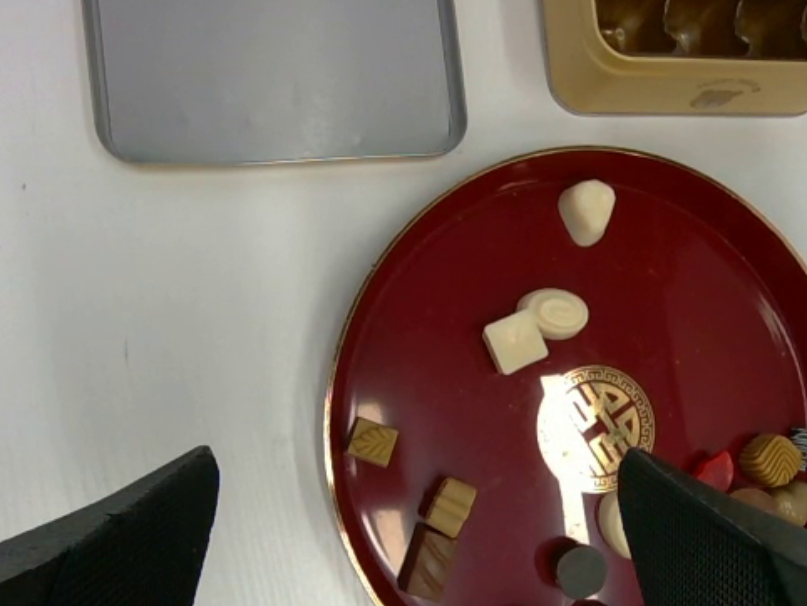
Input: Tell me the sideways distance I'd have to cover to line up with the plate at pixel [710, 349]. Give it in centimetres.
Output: right 16.7
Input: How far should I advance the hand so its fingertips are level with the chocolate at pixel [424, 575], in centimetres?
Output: 5.4
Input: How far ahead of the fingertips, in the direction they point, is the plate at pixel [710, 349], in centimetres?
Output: 17.7
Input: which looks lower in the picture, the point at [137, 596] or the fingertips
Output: the point at [137, 596]
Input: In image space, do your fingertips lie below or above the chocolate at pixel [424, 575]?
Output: above
